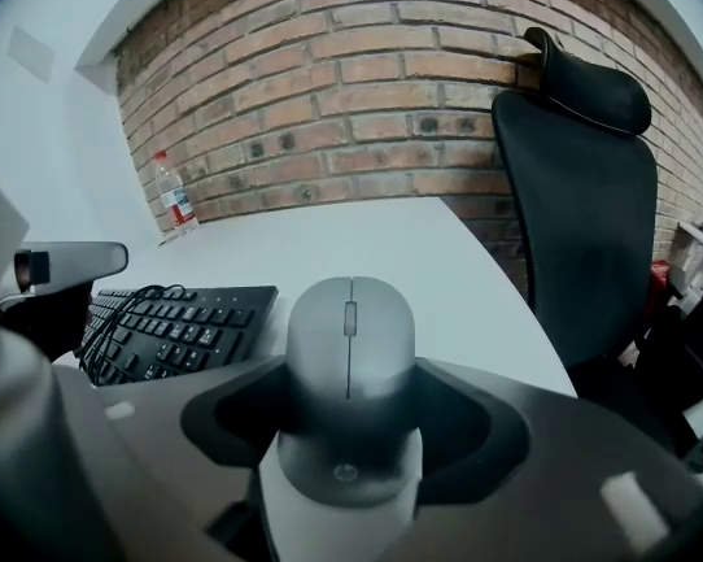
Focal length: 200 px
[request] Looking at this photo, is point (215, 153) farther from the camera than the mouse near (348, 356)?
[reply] Yes.
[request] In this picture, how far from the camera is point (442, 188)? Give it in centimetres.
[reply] 36.5 cm.
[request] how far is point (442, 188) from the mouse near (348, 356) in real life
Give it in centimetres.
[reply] 41.4 cm.
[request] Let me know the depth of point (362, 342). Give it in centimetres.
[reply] 7.8 cm.
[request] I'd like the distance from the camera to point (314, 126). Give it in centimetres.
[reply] 31.9 cm.
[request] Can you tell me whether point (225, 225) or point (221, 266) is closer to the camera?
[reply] Point (221, 266).
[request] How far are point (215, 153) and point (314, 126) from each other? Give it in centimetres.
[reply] 25.9 cm.
